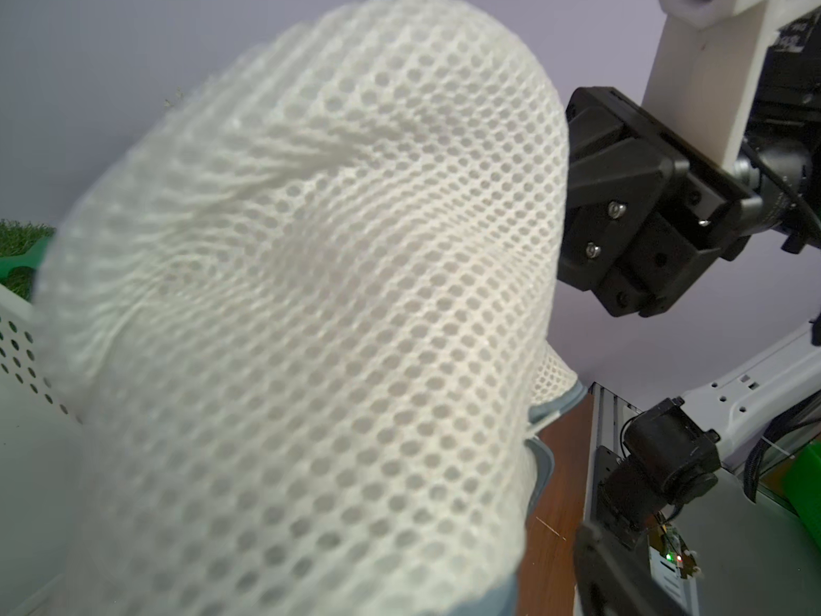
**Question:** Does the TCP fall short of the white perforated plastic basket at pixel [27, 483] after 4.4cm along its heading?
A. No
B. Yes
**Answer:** B

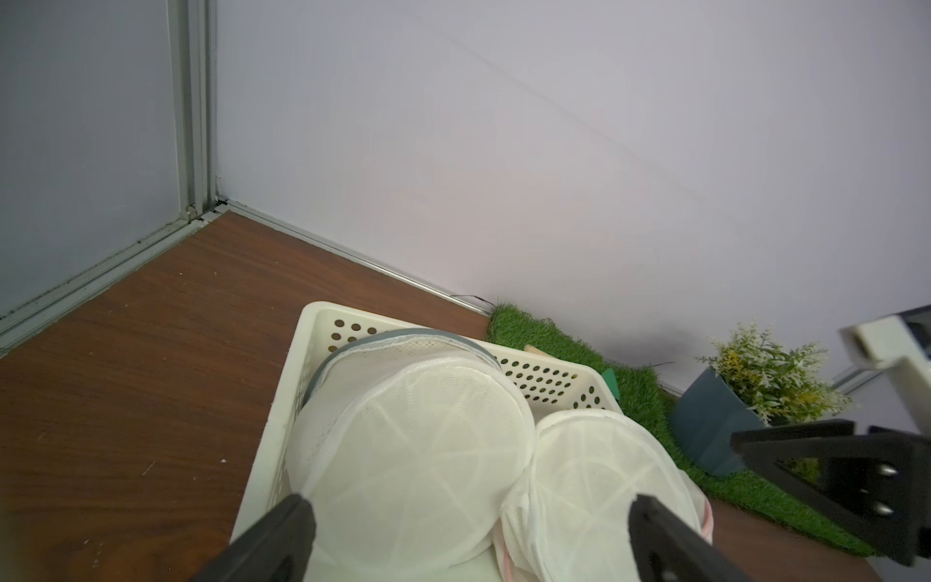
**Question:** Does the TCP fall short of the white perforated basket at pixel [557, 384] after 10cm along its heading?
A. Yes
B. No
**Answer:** A

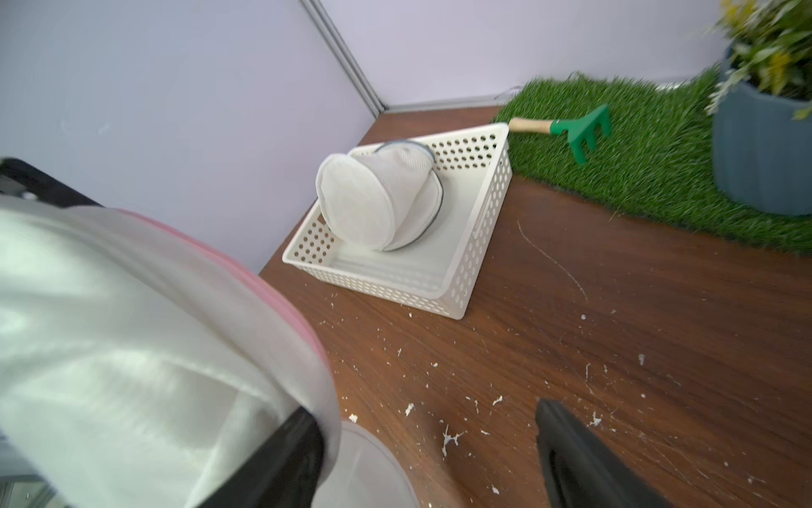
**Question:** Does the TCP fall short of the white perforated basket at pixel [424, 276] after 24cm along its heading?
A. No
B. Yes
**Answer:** B

